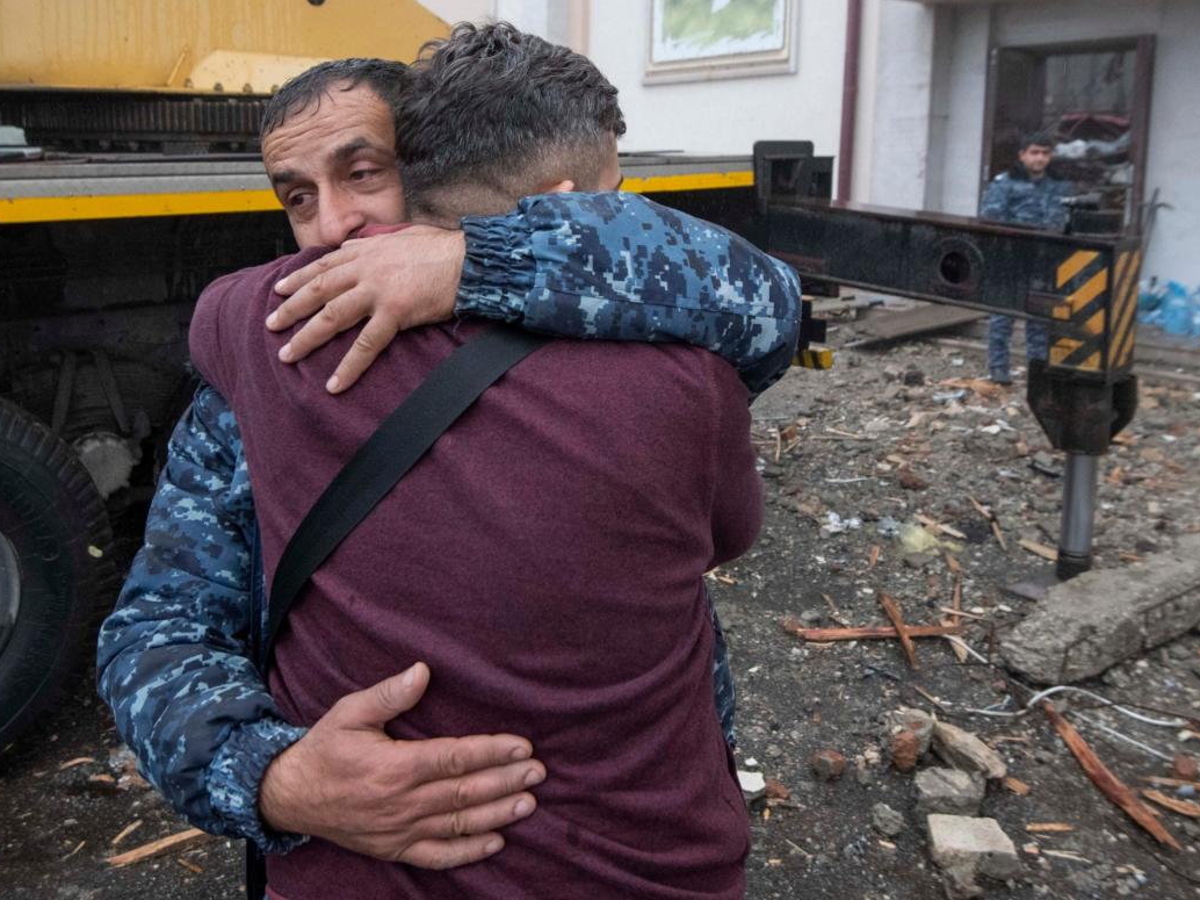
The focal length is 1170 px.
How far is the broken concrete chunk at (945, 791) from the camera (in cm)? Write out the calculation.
Edge pixels: (913, 786), (985, 790)
Physical span ~ 19.6 cm
Apparent span = sqrt((985 - 913)**2 + (790 - 786)**2) = 72 px
Distance = focal length * physical span / apparent span = 1170 * 19.6 / 72 = 318.5 cm
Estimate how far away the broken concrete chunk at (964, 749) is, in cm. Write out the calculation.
Edge pixels: (931, 735), (1007, 770)
Physical span ~ 23.9 cm
Apparent span = sqrt((1007 - 931)**2 + (770 - 735)**2) = 84 px
Distance = focal length * physical span / apparent span = 1170 * 23.9 / 84 = 332.9 cm
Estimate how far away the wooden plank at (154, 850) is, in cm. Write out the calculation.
Edge pixels: (108, 865), (202, 831)
Physical span ~ 26.6 cm
Apparent span = sqrt((202 - 108)**2 + (865 - 831)**2) = 100 px
Distance = focal length * physical span / apparent span = 1170 * 26.6 / 100 = 311.2 cm
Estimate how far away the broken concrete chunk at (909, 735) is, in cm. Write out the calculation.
Edge pixels: (906, 707), (906, 772)
Physical span ~ 18.9 cm
Apparent span = 772 - 707 = 65 px
Distance = focal length * physical span / apparent span = 1170 * 18.9 / 65 = 340.2 cm
